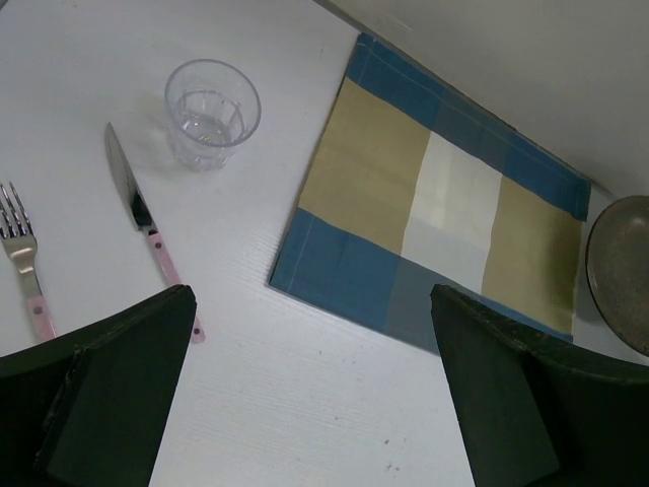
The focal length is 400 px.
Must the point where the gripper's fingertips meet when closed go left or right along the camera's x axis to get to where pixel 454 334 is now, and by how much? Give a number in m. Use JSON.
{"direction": "right", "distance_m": 0.046}

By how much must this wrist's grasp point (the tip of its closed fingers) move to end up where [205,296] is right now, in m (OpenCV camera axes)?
(-0.117, 0.032, 0.250)

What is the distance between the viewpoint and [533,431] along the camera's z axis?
3.03 inches

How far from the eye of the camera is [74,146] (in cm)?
37.5

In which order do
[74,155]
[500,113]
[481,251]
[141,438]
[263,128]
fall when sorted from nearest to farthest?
1. [141,438]
2. [74,155]
3. [263,128]
4. [481,251]
5. [500,113]

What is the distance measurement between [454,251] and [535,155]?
24.7cm

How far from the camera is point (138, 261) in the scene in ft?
1.25

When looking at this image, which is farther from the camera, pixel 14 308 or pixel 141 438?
pixel 14 308

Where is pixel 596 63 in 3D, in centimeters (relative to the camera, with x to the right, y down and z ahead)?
(34.3, -23.7, 50.0)

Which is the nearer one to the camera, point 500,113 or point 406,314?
point 406,314

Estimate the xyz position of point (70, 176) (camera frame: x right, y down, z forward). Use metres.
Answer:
(-0.242, -0.069, 0.370)

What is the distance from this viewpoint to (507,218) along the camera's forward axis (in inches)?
23.00

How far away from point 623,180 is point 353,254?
1.769 feet

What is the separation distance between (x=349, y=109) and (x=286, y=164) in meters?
0.12

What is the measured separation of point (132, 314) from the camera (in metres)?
0.11

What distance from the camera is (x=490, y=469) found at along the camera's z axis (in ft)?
0.32

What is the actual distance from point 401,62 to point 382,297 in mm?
330

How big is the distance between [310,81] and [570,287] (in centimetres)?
49.6

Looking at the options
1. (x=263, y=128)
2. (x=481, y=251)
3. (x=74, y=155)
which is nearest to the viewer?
(x=74, y=155)

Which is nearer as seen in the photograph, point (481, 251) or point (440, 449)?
point (440, 449)

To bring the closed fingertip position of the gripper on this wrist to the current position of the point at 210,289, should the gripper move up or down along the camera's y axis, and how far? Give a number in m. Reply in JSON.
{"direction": "down", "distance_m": 0.025}

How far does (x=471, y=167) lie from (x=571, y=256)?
22.9cm

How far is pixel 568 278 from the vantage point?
2.017 ft

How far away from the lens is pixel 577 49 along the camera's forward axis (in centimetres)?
49.0

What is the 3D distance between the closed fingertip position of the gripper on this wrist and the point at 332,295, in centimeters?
30.3

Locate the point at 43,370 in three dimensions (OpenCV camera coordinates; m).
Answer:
(-0.052, 0.022, 0.072)

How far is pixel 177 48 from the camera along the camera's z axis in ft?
1.42
